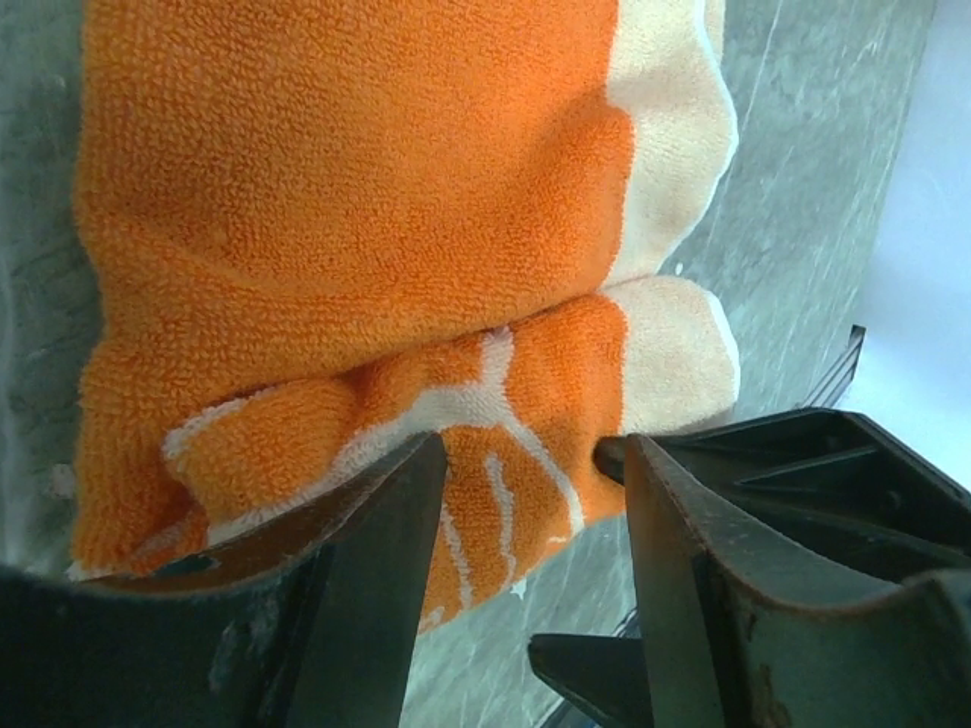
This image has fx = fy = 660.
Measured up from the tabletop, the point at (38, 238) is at 0 mm.
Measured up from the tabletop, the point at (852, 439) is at 106 mm.
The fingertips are 53 mm off the tabletop.
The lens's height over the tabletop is 130 mm.
